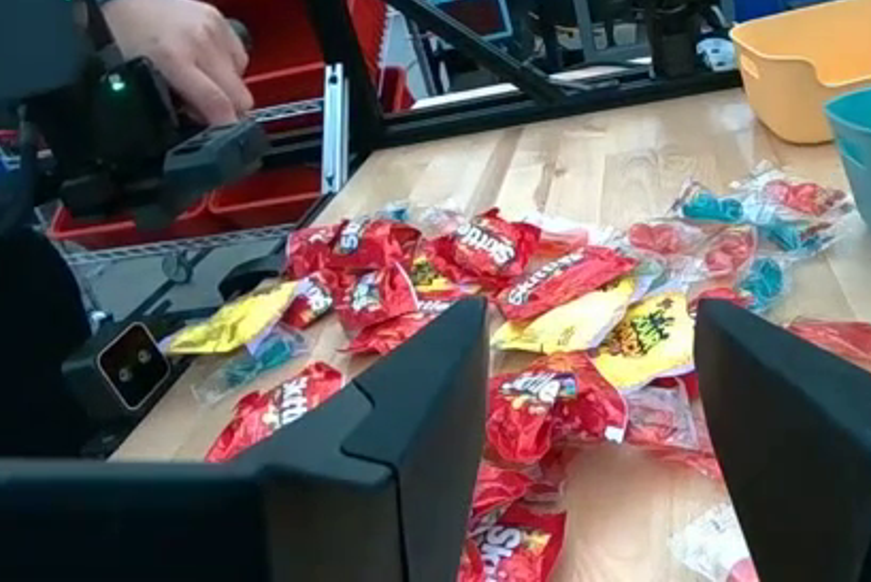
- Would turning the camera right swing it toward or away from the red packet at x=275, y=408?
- Away from
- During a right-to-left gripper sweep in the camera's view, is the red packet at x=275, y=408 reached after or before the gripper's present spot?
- After
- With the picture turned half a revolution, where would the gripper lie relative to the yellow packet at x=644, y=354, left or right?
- Right
